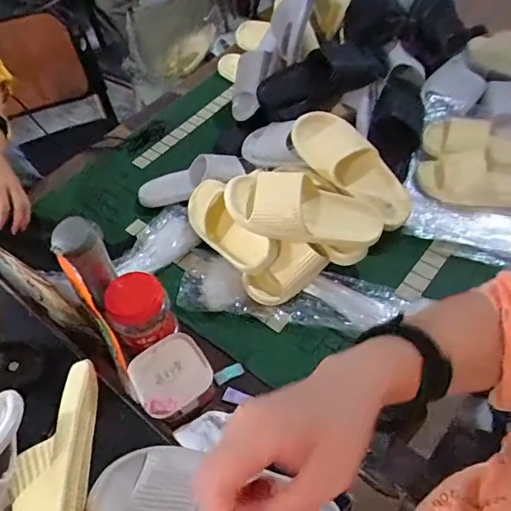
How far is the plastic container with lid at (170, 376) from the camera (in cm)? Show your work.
Edge pixels: (137, 400), (206, 358)
Actual size across the view: about 12.5 cm
Size in the image = sqrt((206 - 137)^2 + (400 - 358)^2) = 81 px
Focal length: about 480 px
Depth = focal length * actual size / size in the image = 480 * 12.5 / 81 = 74.1 cm
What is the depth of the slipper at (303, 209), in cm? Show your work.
Edge pixels: (224, 200), (382, 217)
Actual size across the view: about 27.6 cm
Size in the image = sqrt((382 - 224)^2 + (217 - 200)^2) = 159 px
Depth = focal length * actual size / size in the image = 480 * 27.6 / 159 = 83.3 cm
